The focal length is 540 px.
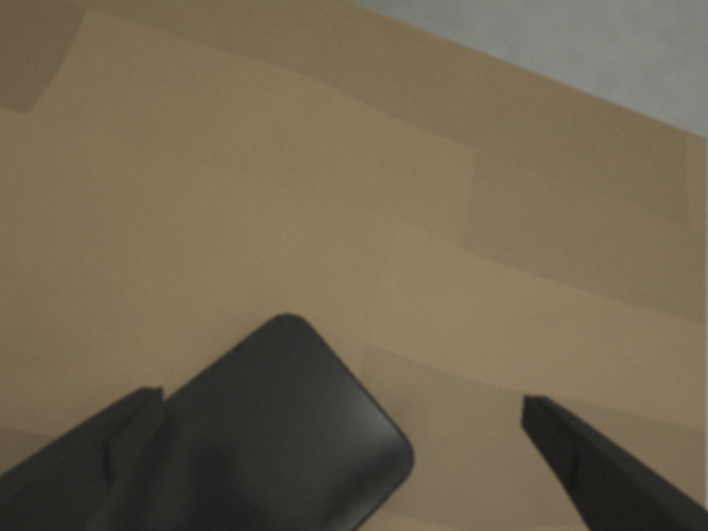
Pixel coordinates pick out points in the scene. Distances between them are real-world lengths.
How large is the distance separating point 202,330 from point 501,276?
0.129 m

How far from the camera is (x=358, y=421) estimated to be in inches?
7.65

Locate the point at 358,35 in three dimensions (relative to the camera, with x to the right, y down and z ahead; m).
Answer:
(0.002, -0.108, 0.269)

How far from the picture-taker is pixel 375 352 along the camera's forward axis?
0.702 feet

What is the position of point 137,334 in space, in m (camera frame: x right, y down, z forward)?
(-0.079, 0.026, 0.195)

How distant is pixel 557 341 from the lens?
9.27 inches

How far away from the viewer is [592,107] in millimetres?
290

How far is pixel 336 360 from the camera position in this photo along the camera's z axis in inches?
7.90

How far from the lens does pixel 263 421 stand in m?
0.186

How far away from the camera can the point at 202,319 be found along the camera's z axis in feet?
0.665

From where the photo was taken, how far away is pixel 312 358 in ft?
0.652

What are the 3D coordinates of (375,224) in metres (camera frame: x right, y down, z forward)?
(0.009, -0.016, 0.235)

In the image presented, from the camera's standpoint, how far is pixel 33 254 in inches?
7.75
